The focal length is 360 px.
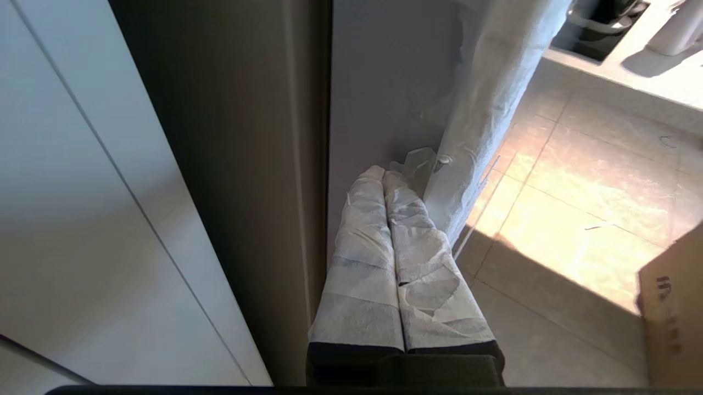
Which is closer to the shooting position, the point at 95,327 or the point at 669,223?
the point at 95,327

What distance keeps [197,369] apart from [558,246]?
144.9 centimetres

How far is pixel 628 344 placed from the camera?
1132mm

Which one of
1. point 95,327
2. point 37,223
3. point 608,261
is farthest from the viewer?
point 608,261

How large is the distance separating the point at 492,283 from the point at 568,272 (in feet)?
0.970

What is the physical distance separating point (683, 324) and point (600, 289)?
9.63 inches

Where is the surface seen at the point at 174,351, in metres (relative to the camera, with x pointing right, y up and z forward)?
(-0.102, -0.086, 0.205)

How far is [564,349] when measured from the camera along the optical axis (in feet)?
3.672

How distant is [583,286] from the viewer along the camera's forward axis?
125.9 centimetres

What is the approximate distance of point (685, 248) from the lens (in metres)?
1.096

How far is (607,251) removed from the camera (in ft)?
4.442

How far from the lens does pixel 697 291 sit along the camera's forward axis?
1.012 metres

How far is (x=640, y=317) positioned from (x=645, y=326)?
30 millimetres

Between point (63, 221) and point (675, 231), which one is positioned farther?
point (675, 231)

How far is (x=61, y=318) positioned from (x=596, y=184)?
1.889m

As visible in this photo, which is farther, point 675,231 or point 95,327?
point 675,231

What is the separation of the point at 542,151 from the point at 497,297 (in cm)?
86.0

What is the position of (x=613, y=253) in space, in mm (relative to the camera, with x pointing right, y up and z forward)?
(1004, -192, 1347)

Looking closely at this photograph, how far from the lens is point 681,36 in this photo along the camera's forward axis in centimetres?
44.7

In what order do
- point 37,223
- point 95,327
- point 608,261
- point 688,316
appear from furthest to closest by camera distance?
1. point 608,261
2. point 688,316
3. point 95,327
4. point 37,223

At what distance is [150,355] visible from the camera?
187mm

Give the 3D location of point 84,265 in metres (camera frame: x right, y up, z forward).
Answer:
(-0.103, -0.024, 0.137)

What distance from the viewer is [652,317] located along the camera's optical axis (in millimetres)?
1157
